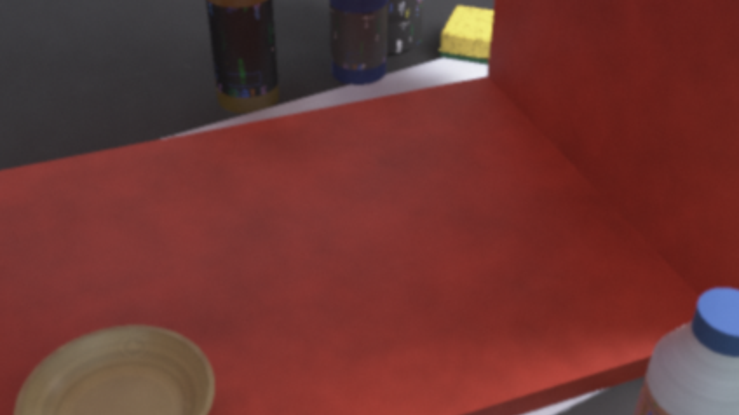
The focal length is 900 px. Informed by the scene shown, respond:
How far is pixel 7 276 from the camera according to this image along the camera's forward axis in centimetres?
56.0

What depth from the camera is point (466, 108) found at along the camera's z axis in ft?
2.360

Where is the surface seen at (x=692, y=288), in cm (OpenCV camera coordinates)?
(20.0, 5.0, 55.4)

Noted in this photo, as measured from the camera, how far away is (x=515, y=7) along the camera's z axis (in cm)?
69.1

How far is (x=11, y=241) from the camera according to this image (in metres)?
0.587

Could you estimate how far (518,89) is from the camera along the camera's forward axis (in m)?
0.714

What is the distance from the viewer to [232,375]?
0.497 m

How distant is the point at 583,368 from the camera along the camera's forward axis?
502 millimetres

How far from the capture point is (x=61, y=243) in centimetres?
58.6

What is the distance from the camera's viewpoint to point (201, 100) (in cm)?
76.4

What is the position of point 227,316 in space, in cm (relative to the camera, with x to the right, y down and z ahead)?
(-8.5, 6.5, 53.3)
